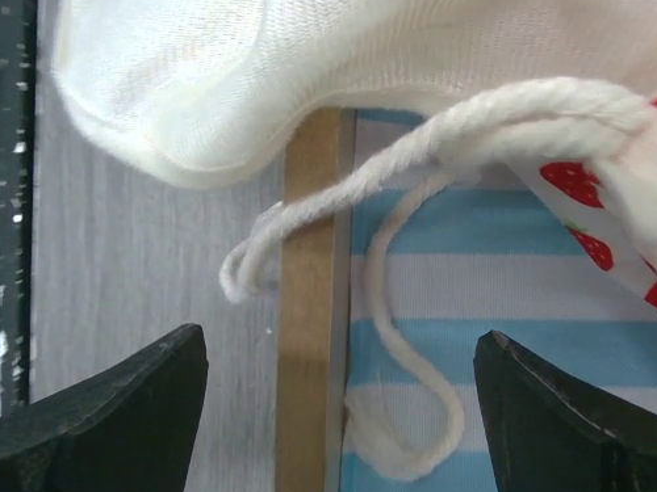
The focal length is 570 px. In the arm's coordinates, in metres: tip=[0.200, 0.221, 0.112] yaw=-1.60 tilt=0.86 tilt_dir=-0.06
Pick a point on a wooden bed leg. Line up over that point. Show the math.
Wooden bed leg: at (321, 148)
Spot straight below the gripper: (339, 343)
Error right in the image ≈ -0.004 m
Error up in the image ≈ 0.045 m
Image right, in the arm's axes = (cos(yaw), sin(yaw)) = (cos(-1.60), sin(-1.60)) = (-0.029, -1.000)
Image up, in the arm's axes = (-sin(yaw), cos(yaw)) = (1.000, -0.029)
Move = error right × image right + error up × image up = -0.004 × (-0.029, -1.000) + 0.045 × (1.000, -0.029) = (0.045, 0.003) m
Goal = tip + move = (0.200, 0.221) + (0.045, 0.003) = (0.245, 0.224) m
Length of the move = √(0.045² + 0.003²) = 0.045 m
Lined up before moving (within 0.02 m)? 0.045 ≥ 0.02, so no
